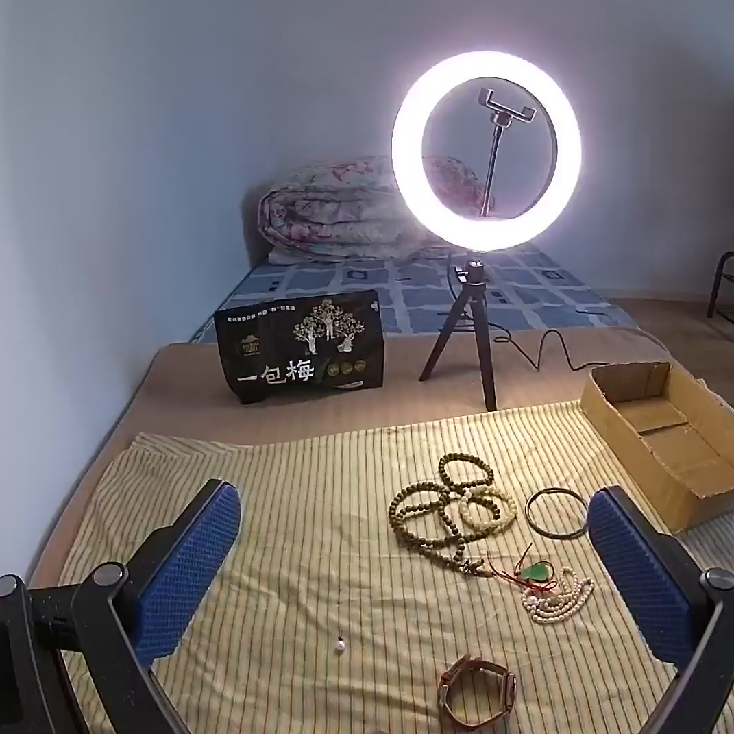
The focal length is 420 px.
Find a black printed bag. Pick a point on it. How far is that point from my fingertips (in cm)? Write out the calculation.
Where the fingertips would meet: pixel (408, 477), depth ≈ 13.1 cm
Black printed bag: pixel (307, 340), depth ≈ 57.9 cm
Forward = object depth − fingertip depth = 57.9 − 13.1 = 44.8 cm
Right of the fingertips ≈ -14.1 cm
Down from the fingertips ≈ -7.1 cm
Straight-line distance = √(forward² + right² + down²) = √(44.8² + (-14.1)² + (-7.1)²) = 47.5 cm
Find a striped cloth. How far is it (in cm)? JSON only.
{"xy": [314, 569], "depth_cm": 35.2}
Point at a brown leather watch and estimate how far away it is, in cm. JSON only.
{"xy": [463, 665], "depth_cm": 26.1}
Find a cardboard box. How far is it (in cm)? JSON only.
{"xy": [691, 455], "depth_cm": 46.5}
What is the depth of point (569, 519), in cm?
40.0
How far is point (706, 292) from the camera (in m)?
2.009
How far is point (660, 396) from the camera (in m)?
0.583
